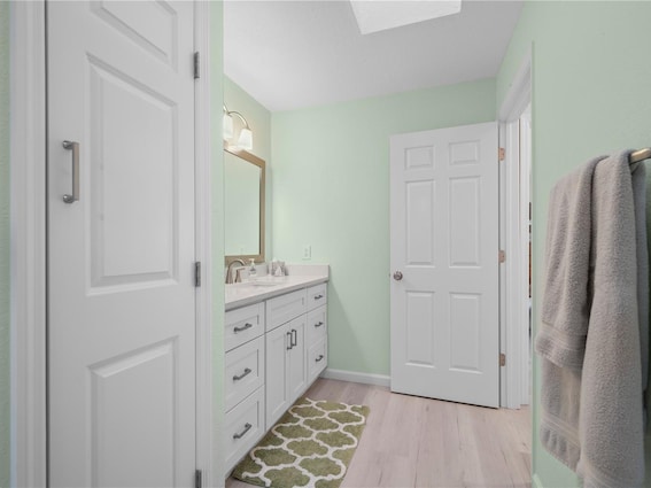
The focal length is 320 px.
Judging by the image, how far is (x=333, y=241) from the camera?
9.26ft

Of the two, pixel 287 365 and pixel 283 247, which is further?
pixel 283 247

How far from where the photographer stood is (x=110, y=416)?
0.92m

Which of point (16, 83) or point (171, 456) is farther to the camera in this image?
point (171, 456)

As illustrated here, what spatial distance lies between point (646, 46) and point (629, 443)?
841 millimetres

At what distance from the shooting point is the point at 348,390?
255cm

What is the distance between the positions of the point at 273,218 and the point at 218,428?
6.44 ft

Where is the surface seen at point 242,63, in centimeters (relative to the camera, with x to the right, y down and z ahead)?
(-56, -123, 220)

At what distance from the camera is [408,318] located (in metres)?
2.48

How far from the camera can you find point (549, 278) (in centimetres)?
85

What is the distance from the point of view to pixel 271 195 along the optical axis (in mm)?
3005

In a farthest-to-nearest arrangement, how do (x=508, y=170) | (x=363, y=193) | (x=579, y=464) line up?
(x=363, y=193), (x=508, y=170), (x=579, y=464)

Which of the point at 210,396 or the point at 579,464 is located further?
the point at 210,396

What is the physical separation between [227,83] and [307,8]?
0.94 m

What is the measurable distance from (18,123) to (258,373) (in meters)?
1.46

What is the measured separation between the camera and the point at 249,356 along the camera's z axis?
1.67 metres

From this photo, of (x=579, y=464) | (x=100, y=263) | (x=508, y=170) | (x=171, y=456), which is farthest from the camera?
(x=508, y=170)

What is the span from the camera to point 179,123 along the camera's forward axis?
114 centimetres

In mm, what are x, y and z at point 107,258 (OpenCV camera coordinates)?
(-604, 41, 899)

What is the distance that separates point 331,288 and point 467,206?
50.9 inches

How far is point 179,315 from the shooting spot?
1137mm

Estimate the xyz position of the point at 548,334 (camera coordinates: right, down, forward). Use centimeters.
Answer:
(57, 23, 81)

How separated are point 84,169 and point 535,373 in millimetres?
1853
